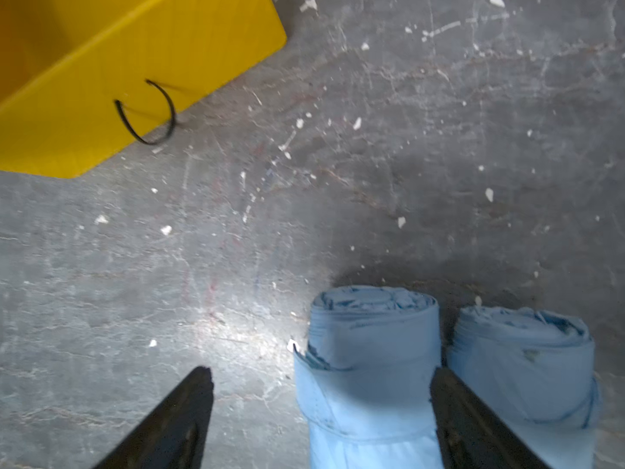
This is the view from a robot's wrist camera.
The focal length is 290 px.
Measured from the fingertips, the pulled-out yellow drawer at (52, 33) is 30.0cm away.
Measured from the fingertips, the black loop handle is 18.0cm away.
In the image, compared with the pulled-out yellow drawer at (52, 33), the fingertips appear lower.
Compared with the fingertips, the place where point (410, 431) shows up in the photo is lower.
